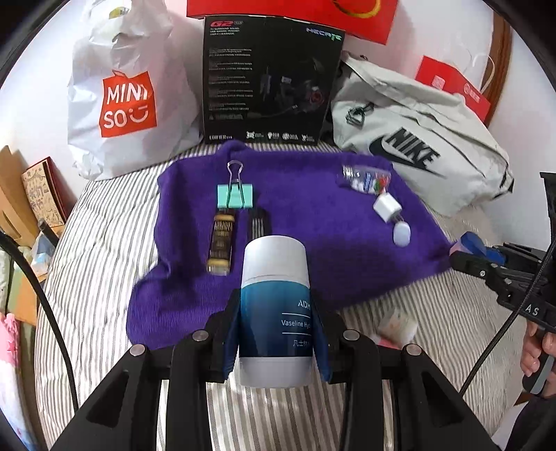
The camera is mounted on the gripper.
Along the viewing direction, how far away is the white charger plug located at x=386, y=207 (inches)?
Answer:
9.9 inches
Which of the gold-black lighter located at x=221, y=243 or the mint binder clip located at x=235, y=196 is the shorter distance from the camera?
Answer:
The gold-black lighter
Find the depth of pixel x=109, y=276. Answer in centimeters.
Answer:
17.9 centimeters
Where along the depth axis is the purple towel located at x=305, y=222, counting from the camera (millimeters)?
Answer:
245 millimeters
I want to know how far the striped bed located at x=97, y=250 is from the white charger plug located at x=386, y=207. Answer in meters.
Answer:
0.375 meters
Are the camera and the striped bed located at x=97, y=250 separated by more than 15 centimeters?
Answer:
Yes
